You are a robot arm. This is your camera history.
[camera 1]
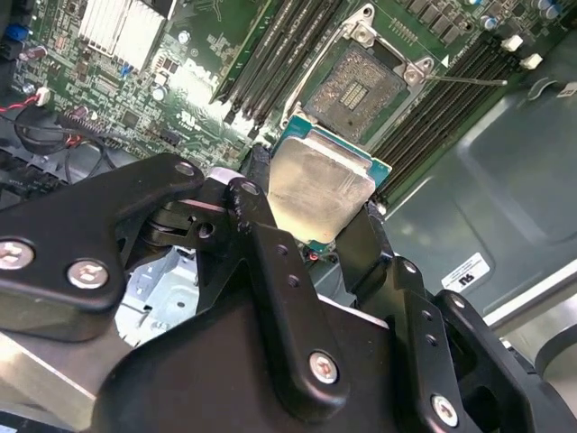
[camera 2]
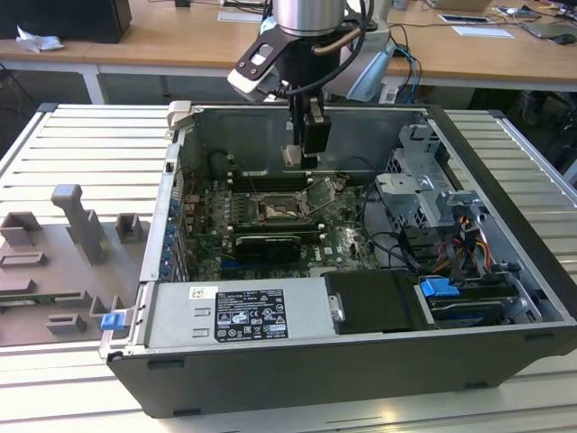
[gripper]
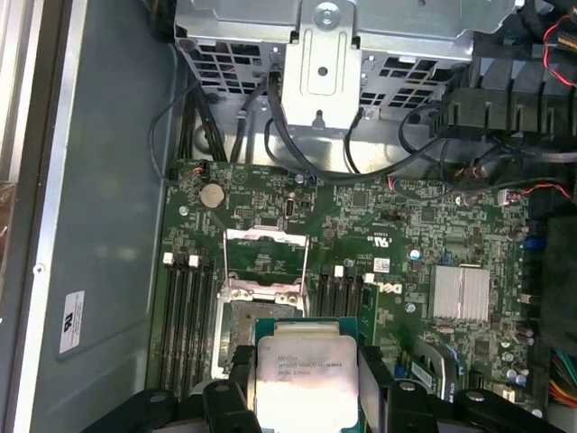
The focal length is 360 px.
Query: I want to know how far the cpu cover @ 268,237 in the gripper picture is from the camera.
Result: Approx. 29.7cm
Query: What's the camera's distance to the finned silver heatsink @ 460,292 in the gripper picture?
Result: Approx. 28.4cm
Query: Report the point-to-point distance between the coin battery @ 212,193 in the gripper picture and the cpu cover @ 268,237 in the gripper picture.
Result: Approx. 5.9cm
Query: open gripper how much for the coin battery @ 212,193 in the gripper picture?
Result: Approx. 2.3cm
